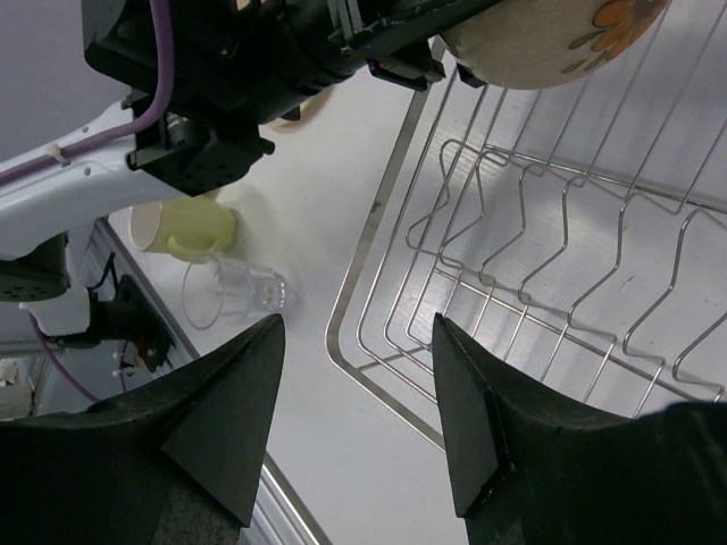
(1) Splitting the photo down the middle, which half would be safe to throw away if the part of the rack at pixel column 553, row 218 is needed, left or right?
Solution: Left
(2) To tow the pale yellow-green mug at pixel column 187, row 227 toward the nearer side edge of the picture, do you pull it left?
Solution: Yes
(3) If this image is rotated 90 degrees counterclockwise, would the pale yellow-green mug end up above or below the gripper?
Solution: Below
